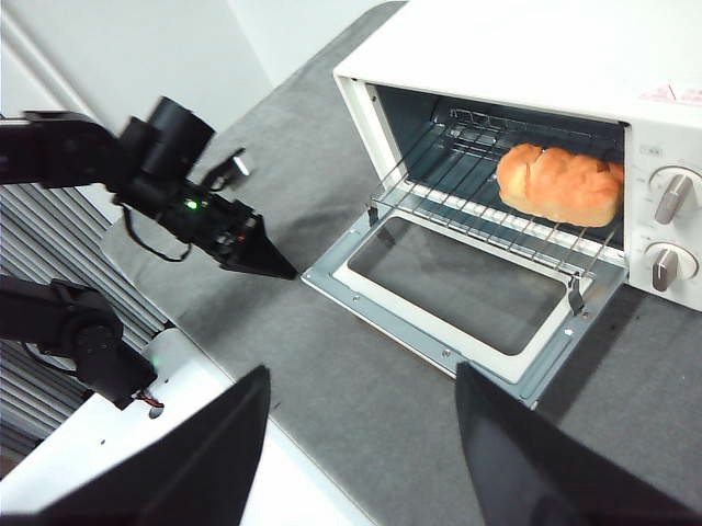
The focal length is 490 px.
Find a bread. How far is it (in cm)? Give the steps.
Location: (556, 185)
Edge pixels: (550, 219), (568, 151)
Span in the image = √((568 - 550)² + (219 - 151)²) = 70 px
True span ≈ 6.0 cm
Distance = focal length · true span / span in the image = 490 · 6.0 / 70 = 42.0 cm
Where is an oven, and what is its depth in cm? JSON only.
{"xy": [464, 276], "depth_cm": 54.0}
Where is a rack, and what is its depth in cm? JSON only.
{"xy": [442, 181], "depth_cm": 59.1}
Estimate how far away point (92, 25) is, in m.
1.299
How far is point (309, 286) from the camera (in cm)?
61.4
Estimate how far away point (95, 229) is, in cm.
149.0
